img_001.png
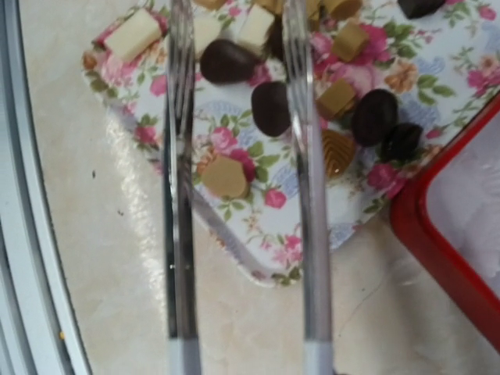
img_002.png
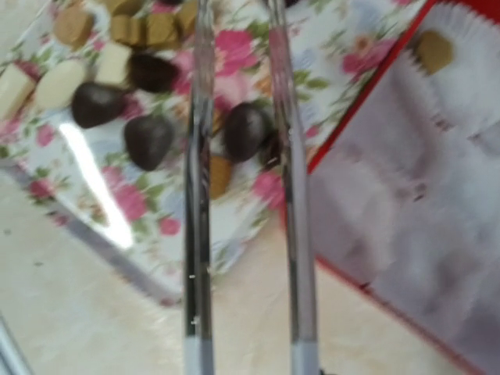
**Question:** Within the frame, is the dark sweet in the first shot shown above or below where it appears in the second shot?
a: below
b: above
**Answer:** b

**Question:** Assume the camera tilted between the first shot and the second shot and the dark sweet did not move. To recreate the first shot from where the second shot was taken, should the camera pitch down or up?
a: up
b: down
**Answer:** b

